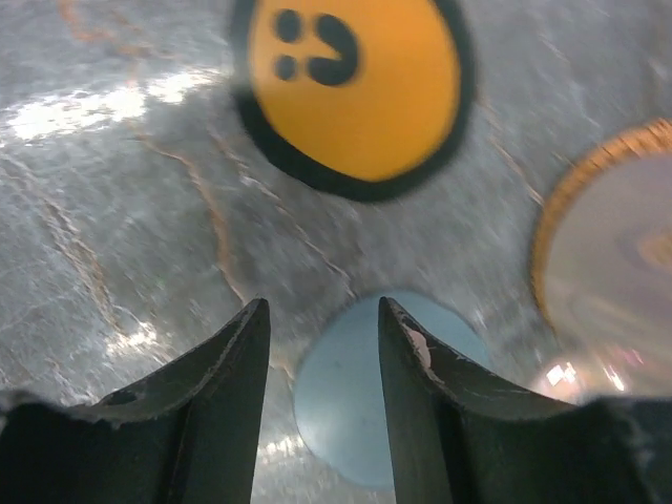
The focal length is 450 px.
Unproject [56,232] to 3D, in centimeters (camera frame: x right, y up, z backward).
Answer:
(-8.6, 0.6, -13.7)

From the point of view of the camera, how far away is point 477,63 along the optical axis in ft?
0.522

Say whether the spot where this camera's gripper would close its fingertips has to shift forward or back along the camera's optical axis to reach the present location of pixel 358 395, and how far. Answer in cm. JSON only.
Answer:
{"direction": "forward", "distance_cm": 3.3}

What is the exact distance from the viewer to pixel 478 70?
16.0 centimetres

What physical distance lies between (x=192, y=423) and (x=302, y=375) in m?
0.113

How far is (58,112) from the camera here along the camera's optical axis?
129 mm

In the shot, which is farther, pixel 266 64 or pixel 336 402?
pixel 336 402

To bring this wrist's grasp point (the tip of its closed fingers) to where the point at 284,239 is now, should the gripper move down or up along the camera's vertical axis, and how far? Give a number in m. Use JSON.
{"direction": "up", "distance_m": 0.023}

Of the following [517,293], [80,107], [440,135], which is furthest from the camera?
[517,293]

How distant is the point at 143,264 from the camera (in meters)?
0.147

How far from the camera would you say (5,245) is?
134mm

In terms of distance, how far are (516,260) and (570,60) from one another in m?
0.078

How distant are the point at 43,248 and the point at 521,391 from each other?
138mm

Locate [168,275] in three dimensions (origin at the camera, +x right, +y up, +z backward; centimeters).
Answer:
(-5.6, -0.8, -15.0)

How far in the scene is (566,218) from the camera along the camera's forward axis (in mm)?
169

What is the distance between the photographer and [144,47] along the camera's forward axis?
0.131 m

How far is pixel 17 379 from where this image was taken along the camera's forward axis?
0.145 metres

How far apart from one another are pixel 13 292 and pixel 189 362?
0.085 meters

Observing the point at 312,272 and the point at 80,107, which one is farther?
the point at 312,272

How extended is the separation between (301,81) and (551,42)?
9.4 cm

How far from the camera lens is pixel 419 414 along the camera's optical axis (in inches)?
3.18

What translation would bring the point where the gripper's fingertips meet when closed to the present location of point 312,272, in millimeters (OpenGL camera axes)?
(-4, 12, -14)

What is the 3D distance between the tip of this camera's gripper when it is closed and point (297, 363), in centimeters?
3.3

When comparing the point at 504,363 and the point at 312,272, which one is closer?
the point at 312,272

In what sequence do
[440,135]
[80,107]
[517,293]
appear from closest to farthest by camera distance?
[80,107]
[440,135]
[517,293]

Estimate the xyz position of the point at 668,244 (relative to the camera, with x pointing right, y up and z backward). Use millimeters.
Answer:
(96, 2, -131)

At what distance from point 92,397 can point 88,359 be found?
1.4 cm
